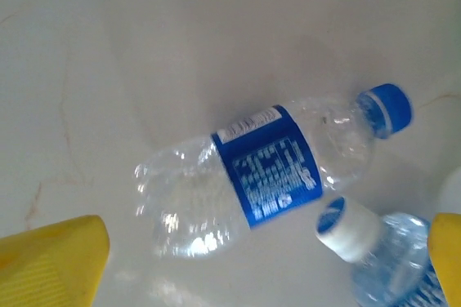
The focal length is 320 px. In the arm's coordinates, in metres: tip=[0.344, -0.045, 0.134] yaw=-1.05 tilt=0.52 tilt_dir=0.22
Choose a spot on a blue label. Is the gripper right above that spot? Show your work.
Blue label: pixel (264, 149)
Spot straight below the gripper: (247, 193)
Error right in the image: about 0.008 m
Error up in the image: about 0.021 m
Image right, in the arm's axes = (cos(yaw), sin(yaw)) = (cos(-1.05), sin(-1.05)) = (0.498, -0.867)
Image up, in the arm's axes = (-sin(yaw), cos(yaw)) = (0.867, 0.498)
Move = error right * image right + error up * image up = 0.008 * (0.498, -0.867) + 0.021 * (0.867, 0.498) = (0.022, 0.004) m
Goal = tip + move = (0.344, -0.045) + (0.022, 0.004) = (0.366, -0.041) m
Length of the move = sqrt(0.022^2 + 0.004^2) = 0.022 m
Lined up (within 0.02 m)? 0.022 >= 0.02, so no
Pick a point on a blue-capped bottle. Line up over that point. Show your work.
Blue-capped bottle: pixel (209, 188)
Spot straight below the gripper: (247, 193)
Error right in the image: about -0.018 m
Error up in the image: about 0.003 m
Image right, in the arm's axes = (cos(yaw), sin(yaw)) = (cos(-1.05), sin(-1.05)) = (0.498, -0.867)
Image up, in the arm's axes = (-sin(yaw), cos(yaw)) = (0.867, 0.498)
Move = error right * image right + error up * image up = -0.018 * (0.498, -0.867) + 0.003 * (0.867, 0.498) = (-0.006, 0.017) m
Goal = tip + move = (0.344, -0.045) + (-0.006, 0.017) = (0.338, -0.028) m
Length of the move = sqrt((-0.006)^2 + 0.017^2) = 0.018 m
Lined up before the move (within 0.02 m)? 0.018 < 0.02, so yes
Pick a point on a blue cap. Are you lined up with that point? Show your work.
Blue cap: pixel (386, 104)
Spot straight below the gripper: (247, 193)
Error right in the image: about 0.082 m
Error up in the image: about 0.043 m
Image right, in the arm's axes = (cos(yaw), sin(yaw)) = (cos(-1.05), sin(-1.05)) = (0.498, -0.867)
Image up, in the arm's axes = (-sin(yaw), cos(yaw)) = (0.867, 0.498)
Move = error right * image right + error up * image up = 0.082 * (0.498, -0.867) + 0.043 * (0.867, 0.498) = (0.078, -0.050) m
Goal = tip + move = (0.344, -0.045) + (0.078, -0.050) = (0.422, -0.095) m
Length of the move = sqrt(0.078^2 + (-0.050)^2) = 0.093 m
Lined up (within 0.02 m)? 0.093 >= 0.02, so no
